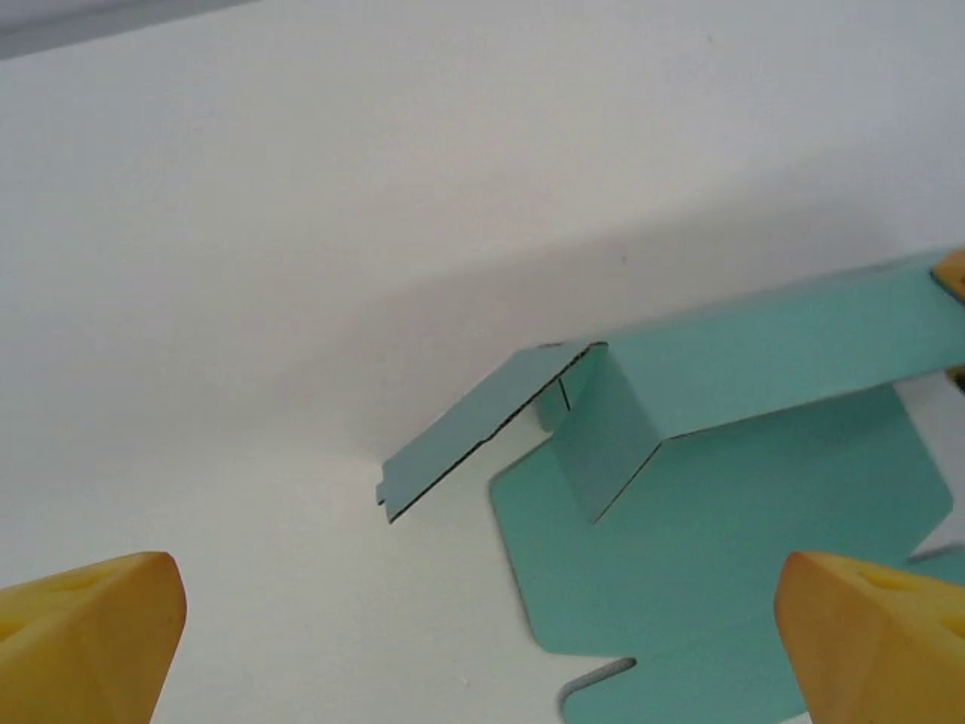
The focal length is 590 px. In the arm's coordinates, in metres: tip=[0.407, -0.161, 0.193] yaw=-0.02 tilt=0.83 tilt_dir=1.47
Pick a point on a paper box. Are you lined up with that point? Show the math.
Paper box: at (724, 513)
Spot straight below the gripper: (454, 587)
Offset right in the picture ≈ 0.121 m
Offset up in the picture ≈ 0.031 m
Picture right, in the arm's axes = (cos(yaw), sin(yaw)) = (cos(-0.02), sin(-0.02)) = (1.000, -0.020)
Picture up, in the arm's axes = (-sin(yaw), cos(yaw)) = (0.020, 1.000)
Move = offset right * picture right + offset up * picture up = 0.121 * (1.000, -0.020) + 0.031 * (0.020, 1.000) = (0.122, 0.029) m
Target = tip + move = (0.407, -0.161) + (0.122, 0.029) = (0.529, -0.132) m
Length of the move = sqrt(0.122^2 + 0.029^2) = 0.125 m
Lined up (within 0.02 m)? 0.125 >= 0.02, so no
